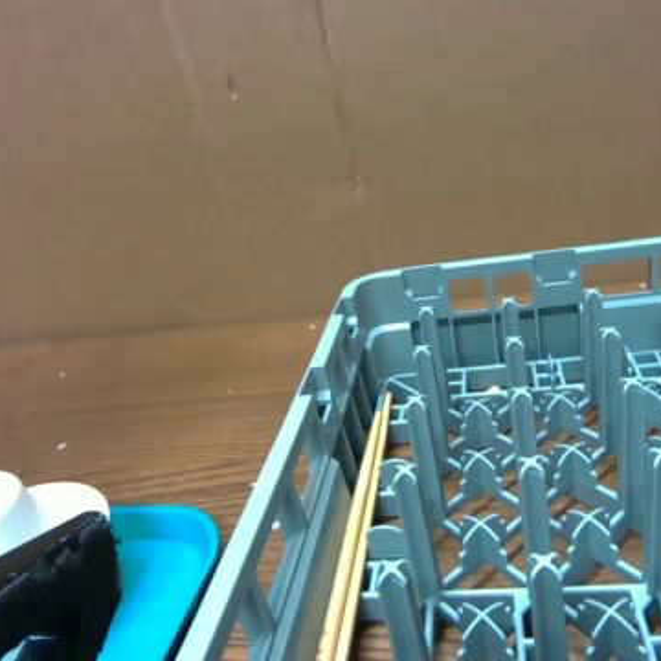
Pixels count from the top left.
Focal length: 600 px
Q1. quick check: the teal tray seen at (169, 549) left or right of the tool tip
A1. left

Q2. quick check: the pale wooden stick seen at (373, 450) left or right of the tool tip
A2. left

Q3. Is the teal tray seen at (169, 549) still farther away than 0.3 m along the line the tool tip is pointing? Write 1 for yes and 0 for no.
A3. 0

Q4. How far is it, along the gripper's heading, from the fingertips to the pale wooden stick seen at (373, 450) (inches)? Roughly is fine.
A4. about 9 in

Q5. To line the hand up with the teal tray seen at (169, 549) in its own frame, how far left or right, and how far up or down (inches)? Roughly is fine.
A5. left: 6 in / down: 8 in

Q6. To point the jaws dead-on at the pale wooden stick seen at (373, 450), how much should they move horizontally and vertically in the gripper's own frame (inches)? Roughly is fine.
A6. left: 1 in / down: 6 in

